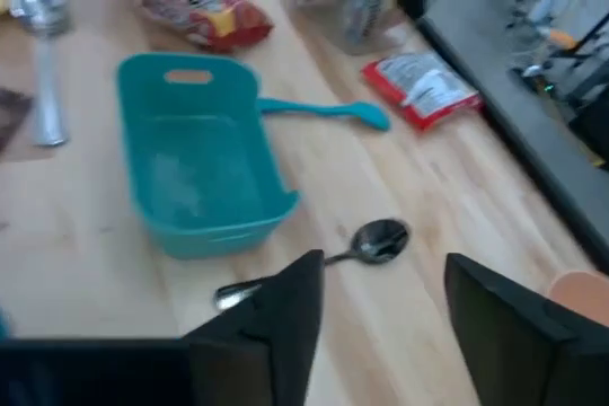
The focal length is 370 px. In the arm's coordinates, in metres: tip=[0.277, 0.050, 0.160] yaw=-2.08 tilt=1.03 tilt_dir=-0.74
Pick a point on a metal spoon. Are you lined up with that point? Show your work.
Metal spoon: at (380, 240)
Spot straight below the gripper: (270, 378)
Error right in the picture ≈ 0.077 m
Error up in the picture ≈ 0.113 m
Picture right, in the arm's axes = (cos(yaw), sin(yaw)) = (cos(-2.08), sin(-2.08)) = (-0.487, -0.873)
Picture up, in the arm's axes = (-sin(yaw), cos(yaw)) = (0.873, -0.487)
Move = error right × picture right + error up × picture up = 0.077 × (-0.487, -0.873) + 0.113 × (0.873, -0.487) = (0.061, -0.122) m
Goal = tip + move = (0.277, 0.050) + (0.061, -0.122) = (0.338, -0.072) m
Distance to move = √(0.061² + (-0.122)²) = 0.136 m
Lined up (within 0.02 m)? 0.136 ≥ 0.02, so no
